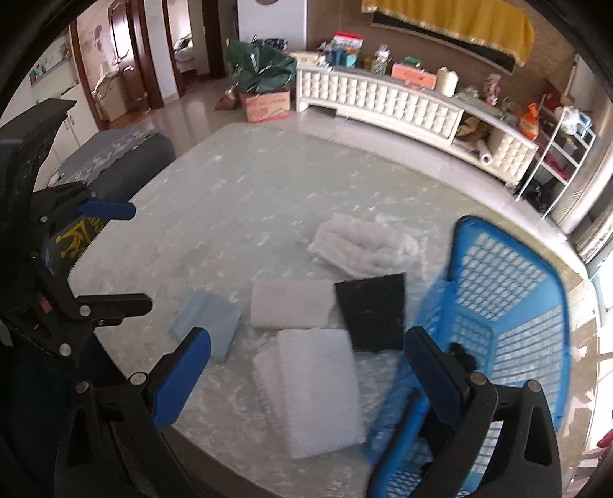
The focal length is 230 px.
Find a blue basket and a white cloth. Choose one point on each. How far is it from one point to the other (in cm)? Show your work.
Blue basket: pixel (492, 315), depth: about 21.5 cm
White cloth: pixel (367, 249), depth: about 26.4 cm
Gap across the image: about 17.6 cm
Depth gap = 26.4 - 21.5 = 4.9 cm
Distance = sqrt(gap across the image^2 + depth gap^2) = sqrt(17.6^2 + 4.9^2) = 18.3 cm
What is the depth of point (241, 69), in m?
1.123
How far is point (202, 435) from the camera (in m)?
0.158
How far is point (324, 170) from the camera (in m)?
0.363
